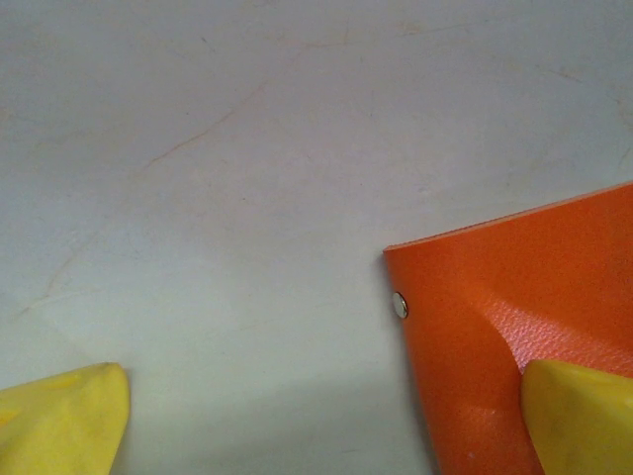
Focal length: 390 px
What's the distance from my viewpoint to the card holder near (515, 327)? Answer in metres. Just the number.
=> 0.091
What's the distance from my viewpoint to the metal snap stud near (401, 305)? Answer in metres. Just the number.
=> 0.096
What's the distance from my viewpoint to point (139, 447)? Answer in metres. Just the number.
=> 0.095
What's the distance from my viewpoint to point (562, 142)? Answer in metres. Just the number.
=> 0.107
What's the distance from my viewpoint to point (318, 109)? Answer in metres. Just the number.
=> 0.101
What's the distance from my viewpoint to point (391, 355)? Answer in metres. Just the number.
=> 0.101
